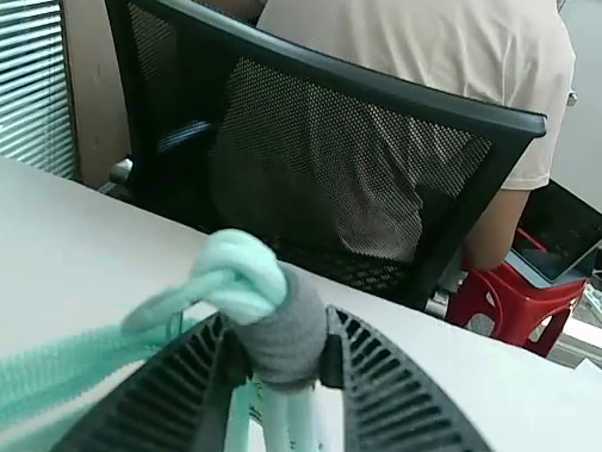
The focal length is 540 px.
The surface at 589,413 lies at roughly 0.477 metres from the camera.
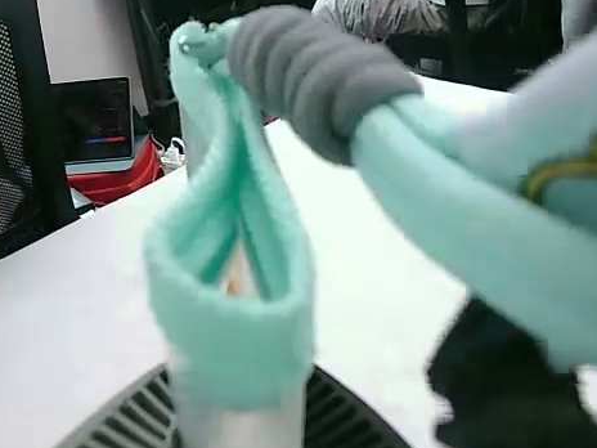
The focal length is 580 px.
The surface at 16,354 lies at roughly 0.344 metres from the camera.
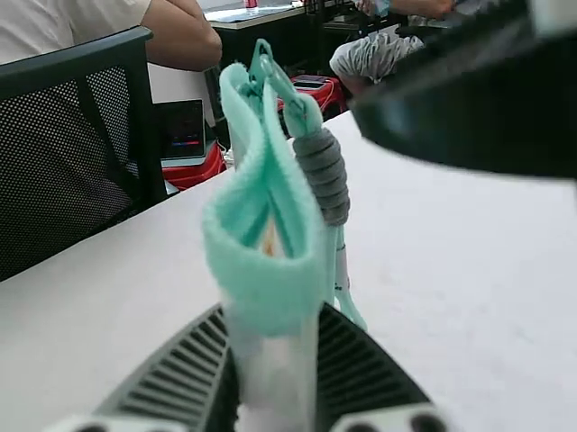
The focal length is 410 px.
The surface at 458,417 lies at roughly 0.246 metres from the camera.
